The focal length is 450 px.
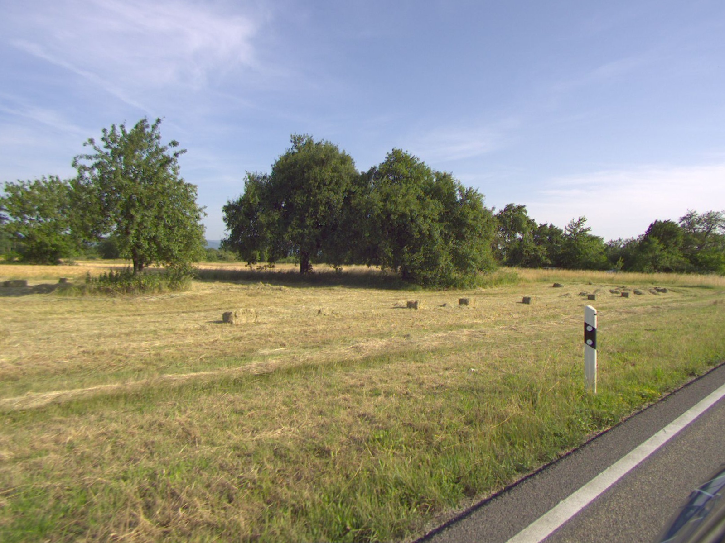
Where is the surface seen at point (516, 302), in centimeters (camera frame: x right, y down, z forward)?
(759, 147, 2250)

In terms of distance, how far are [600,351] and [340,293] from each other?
58.4 ft

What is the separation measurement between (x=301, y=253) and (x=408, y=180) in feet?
31.2

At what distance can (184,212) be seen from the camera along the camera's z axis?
66.4ft

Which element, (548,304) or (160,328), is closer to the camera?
(160,328)

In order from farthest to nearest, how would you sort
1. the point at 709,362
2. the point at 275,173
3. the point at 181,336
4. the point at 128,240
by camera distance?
the point at 275,173
the point at 128,240
the point at 181,336
the point at 709,362

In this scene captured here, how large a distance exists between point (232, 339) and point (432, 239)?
75.0 feet

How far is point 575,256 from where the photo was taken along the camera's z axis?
235ft

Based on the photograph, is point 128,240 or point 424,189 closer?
point 128,240

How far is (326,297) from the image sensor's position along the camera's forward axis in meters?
22.2

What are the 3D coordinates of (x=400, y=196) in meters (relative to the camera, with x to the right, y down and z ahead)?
(2.59, -4.94, 30.90)

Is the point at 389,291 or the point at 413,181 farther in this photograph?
the point at 413,181

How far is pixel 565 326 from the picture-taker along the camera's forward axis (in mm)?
15050

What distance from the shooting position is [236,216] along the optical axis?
35.4 metres

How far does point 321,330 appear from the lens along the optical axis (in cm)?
1169

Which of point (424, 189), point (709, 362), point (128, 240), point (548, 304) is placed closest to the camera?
point (709, 362)

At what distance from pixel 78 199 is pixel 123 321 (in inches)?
335

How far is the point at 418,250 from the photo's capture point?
3130 cm

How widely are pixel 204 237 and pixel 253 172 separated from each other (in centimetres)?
1597

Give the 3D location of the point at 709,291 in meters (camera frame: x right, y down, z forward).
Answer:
(28.53, 1.55, 38.08)

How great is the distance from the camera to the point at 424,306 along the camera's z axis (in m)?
18.2

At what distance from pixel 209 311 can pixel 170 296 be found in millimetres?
4645

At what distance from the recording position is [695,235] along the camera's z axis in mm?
69302
